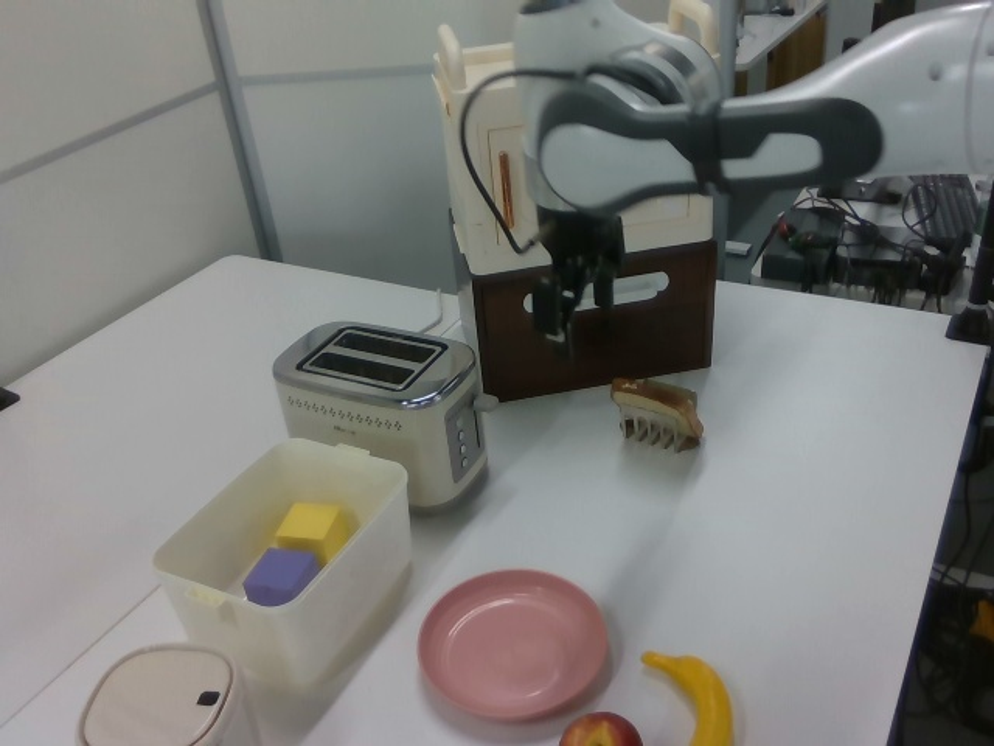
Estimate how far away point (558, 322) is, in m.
0.929
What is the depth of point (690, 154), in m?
0.672
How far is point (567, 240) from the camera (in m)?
0.899
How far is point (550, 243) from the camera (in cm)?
91.4
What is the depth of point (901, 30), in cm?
62.4
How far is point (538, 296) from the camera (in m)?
0.918
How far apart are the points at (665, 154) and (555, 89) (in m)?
0.159
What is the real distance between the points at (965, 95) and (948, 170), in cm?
6.1
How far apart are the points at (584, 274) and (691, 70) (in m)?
0.240
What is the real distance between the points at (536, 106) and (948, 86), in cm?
33.6
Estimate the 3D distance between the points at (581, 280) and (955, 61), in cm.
41.2
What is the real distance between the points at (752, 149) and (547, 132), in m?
0.158
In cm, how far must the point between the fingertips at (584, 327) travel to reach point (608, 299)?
4.4
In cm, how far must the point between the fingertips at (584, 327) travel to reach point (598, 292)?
4.6
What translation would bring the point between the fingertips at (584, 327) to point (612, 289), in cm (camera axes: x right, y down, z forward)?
3.1, -4.0, 0.7
